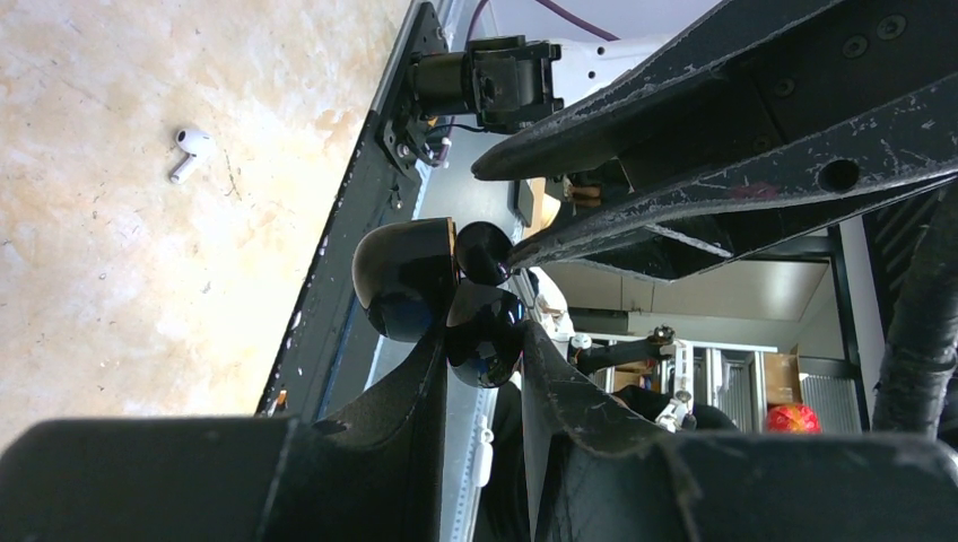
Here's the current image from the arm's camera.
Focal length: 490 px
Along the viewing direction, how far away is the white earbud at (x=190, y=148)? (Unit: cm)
25.9 centimeters
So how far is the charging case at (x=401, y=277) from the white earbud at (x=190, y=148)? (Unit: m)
0.198 meters
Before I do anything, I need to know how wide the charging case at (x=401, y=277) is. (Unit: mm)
29 millimeters
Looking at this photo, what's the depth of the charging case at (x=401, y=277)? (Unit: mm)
132 millimeters
